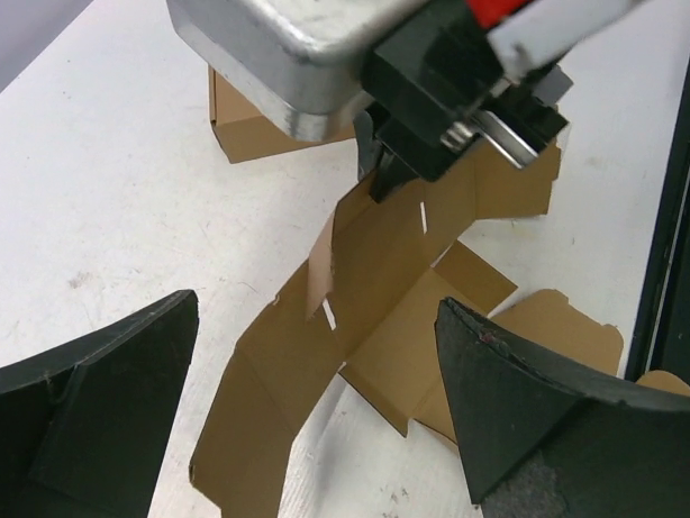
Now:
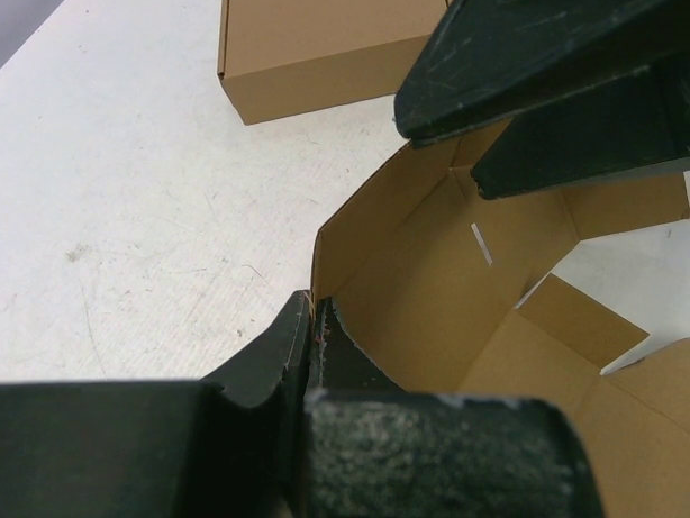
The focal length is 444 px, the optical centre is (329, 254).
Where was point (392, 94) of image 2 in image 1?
[353, 138]
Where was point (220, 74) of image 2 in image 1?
[213, 121]
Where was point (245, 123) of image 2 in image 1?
[231, 161]
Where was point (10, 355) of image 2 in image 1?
hidden
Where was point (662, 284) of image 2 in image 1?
[571, 280]
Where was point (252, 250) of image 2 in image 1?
[246, 269]
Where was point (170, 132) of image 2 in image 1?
[160, 170]
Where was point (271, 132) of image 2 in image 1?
[254, 169]
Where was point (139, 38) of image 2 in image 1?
[123, 87]
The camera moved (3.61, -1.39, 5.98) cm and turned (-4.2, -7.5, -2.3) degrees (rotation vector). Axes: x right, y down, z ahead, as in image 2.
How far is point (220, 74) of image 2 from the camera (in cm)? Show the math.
In image 1: (213, 121)
Lens distortion: small
Corrected for the turn = (213, 121) rotated by (4.2, 7.5, 2.3) degrees = (277, 85)
Disparity in x = 277 − 220 = 57 px
Pixels from centre = 277 − 329 = -52 px
Depth = (focal length × move right − pixels from centre × move ahead) ÷ disparity = (444 × 3.61 − (-52) × 5.98) ÷ 57 = (1602.84 − (-310.96)) ÷ 57 = 1913.8 ÷ 57 = 33.6 cm
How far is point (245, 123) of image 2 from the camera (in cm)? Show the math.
In image 1: (231, 161)
Lens distortion: small
Corrected for the turn = (231, 161) rotated by (4.2, 7.5, 2.3) degrees = (294, 126)
Disparity in x = 294 − 245 = 49 px
Pixels from centre = 294 − 329 = -35 px
Depth = (focal length × move right − pixels from centre × move ahead) ÷ disparity = (444 × 3.61 − (-35) × 5.98) ÷ 49 = (1602.84 − (-209.3)) ÷ 49 = 1812.14 ÷ 49 = 37.0 cm
